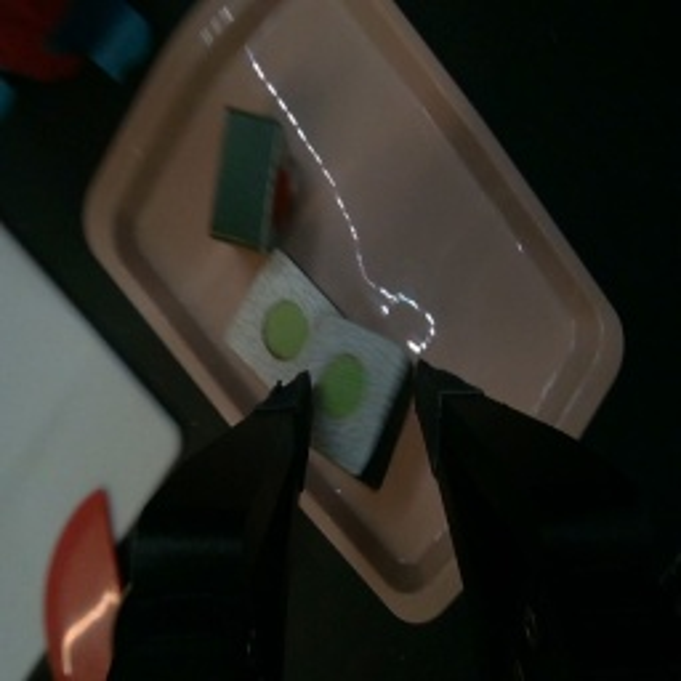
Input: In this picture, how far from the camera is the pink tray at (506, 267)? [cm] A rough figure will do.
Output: 18
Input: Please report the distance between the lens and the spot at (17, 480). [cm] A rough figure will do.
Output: 18
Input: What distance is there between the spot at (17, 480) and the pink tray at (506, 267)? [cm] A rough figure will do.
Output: 23
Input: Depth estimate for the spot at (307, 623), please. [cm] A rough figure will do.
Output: 19
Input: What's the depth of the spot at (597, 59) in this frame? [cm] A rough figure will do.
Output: 18
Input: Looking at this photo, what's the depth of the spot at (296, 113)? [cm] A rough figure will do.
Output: 18
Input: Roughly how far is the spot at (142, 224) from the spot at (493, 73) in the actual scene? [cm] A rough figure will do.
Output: 16
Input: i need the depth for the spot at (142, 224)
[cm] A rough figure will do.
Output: 18
